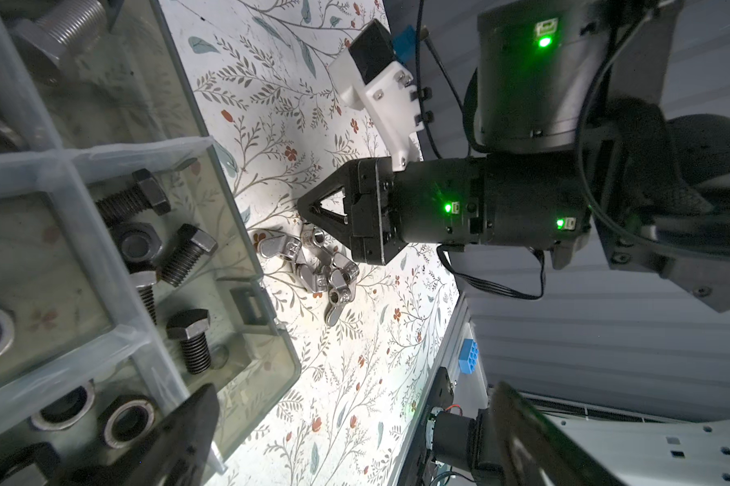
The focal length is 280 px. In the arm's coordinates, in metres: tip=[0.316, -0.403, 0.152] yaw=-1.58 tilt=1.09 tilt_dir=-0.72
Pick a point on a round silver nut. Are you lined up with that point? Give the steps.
Round silver nut: pixel (61, 413)
Going straight down, the gripper lands at: (193, 368)
Offset right in the picture ~ -0.053 m
Offset up in the picture ~ -0.012 m
Picture right, in the arm's axes = (cos(yaw), sin(yaw)) = (cos(-1.58), sin(-1.58)) = (-0.009, -1.000)
Picture up, in the arm's axes = (-sin(yaw), cos(yaw)) = (1.000, -0.009)
Move = offset right * picture right + offset up * picture up = -0.053 * (-0.009, -1.000) + (-0.012) * (1.000, -0.009) = (-0.012, 0.053) m
Goal = tip + move = (0.316, -0.403) + (-0.012, 0.053) = (0.304, -0.350) m
Length of the move = sqrt((-0.012)**2 + 0.053**2) = 0.054 m
Lined up (within 0.02 m)? 0.054 >= 0.02, so no
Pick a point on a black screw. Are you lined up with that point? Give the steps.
Black screw: pixel (197, 244)
Going straight down, the gripper lands at: (193, 368)
Offset right in the picture ~ -0.014 m
Offset up in the picture ~ 0.068 m
Picture right, in the arm's axes = (cos(yaw), sin(yaw)) = (cos(-1.58), sin(-1.58)) = (-0.009, -1.000)
Picture up, in the arm's axes = (-sin(yaw), cos(yaw)) = (1.000, -0.009)
Move = offset right * picture right + offset up * picture up = -0.014 * (-0.009, -1.000) + 0.068 * (1.000, -0.009) = (0.068, 0.013) m
Goal = tip + move = (0.316, -0.403) + (0.068, 0.013) = (0.384, -0.390) m
Length of the move = sqrt(0.068**2 + 0.013**2) = 0.069 m
Lined up (within 0.02 m)? 0.069 >= 0.02, so no
